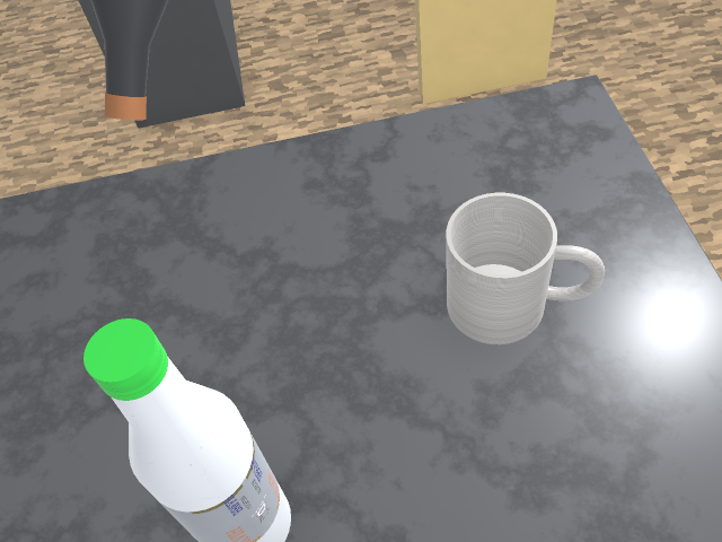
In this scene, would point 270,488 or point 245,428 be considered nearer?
point 245,428

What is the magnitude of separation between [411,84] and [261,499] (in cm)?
170.2

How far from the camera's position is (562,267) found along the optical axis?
579 millimetres

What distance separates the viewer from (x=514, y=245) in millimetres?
556

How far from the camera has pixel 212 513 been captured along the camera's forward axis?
1.248 ft

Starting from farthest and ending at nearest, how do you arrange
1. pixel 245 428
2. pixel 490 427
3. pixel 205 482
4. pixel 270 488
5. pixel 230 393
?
pixel 230 393, pixel 490 427, pixel 270 488, pixel 245 428, pixel 205 482

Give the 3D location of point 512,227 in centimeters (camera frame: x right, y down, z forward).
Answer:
(11.3, -3.2, 54.0)

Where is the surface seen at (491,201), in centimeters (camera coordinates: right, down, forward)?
(9.4, -5.0, 52.1)

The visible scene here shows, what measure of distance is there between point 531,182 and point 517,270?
100mm

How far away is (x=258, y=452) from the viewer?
407mm

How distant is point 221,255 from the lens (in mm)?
621

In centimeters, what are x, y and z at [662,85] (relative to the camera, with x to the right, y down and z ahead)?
(78.2, -48.1, 187.5)

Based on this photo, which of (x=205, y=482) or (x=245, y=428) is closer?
(x=205, y=482)

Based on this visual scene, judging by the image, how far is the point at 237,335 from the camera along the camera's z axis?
1.876 ft

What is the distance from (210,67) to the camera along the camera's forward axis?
186.8cm

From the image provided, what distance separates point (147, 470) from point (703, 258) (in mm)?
447

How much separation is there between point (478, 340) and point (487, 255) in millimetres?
71

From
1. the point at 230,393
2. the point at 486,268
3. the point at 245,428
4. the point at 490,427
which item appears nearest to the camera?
the point at 245,428

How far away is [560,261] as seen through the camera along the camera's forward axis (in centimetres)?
58.3

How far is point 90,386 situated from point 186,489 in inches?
9.44

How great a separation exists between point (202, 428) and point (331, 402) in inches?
7.65

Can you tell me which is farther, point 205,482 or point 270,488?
point 270,488

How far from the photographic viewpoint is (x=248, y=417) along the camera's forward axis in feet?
1.737
